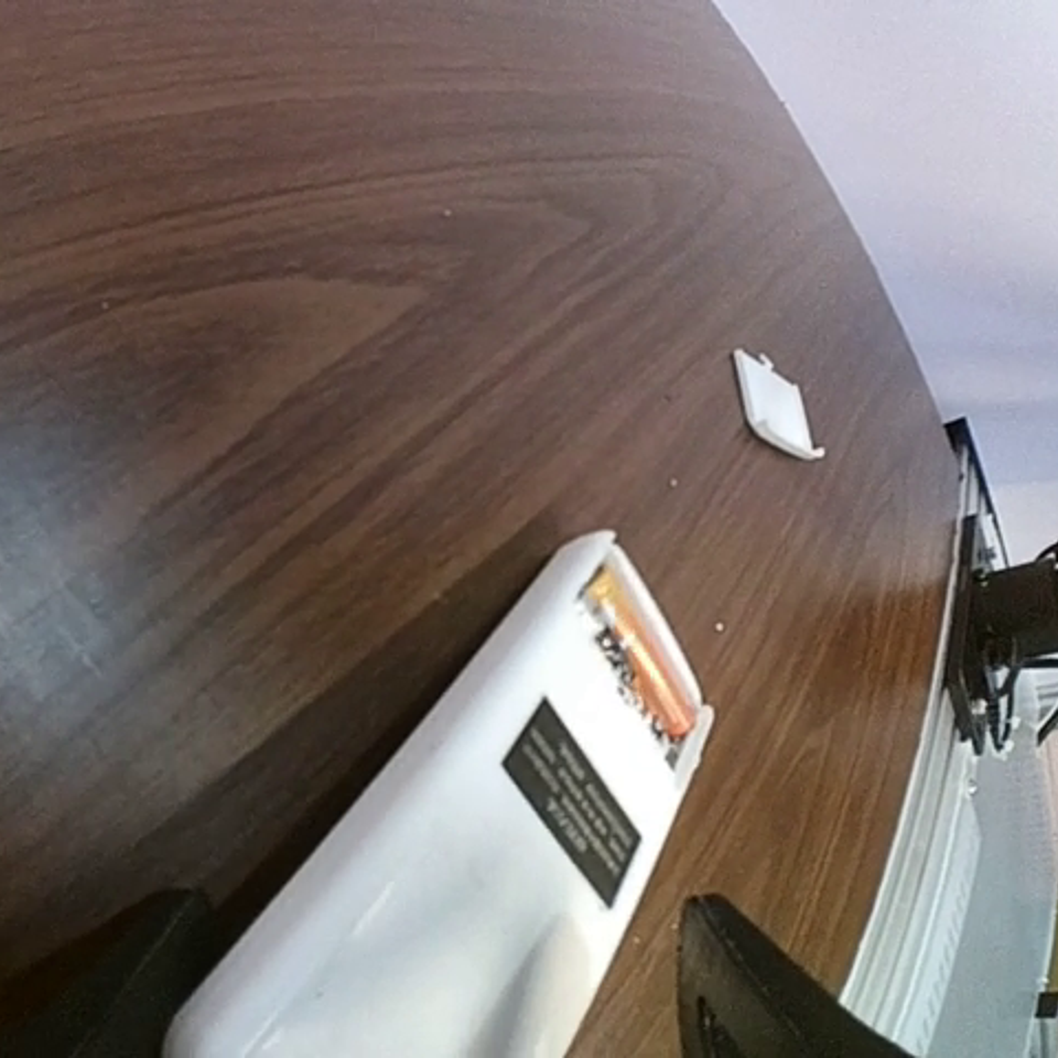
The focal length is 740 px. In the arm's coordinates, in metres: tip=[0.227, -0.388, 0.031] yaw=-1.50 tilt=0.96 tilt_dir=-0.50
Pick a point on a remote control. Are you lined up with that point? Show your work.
Remote control: pixel (466, 884)
Going straight down, the gripper lands at: (447, 934)
Offset right in the image ≈ 0.004 m
Offset up in the image ≈ 0.007 m
Image right, in the arm's axes = (cos(yaw), sin(yaw)) = (cos(-1.50), sin(-1.50)) = (0.071, -0.997)
Image up, in the arm's axes = (-sin(yaw), cos(yaw)) = (0.997, 0.071)
Move = offset right × image right + offset up × image up = 0.004 × (0.071, -0.997) + 0.007 × (0.997, 0.071) = (0.007, -0.003) m
New position = tip + move = (0.227, -0.388) + (0.007, -0.003) = (0.234, -0.391) m
Length of the move = √(0.007² + (-0.003)²) = 0.008 m
Lined up (within 0.02 m)? 0.008 < 0.02, so yes
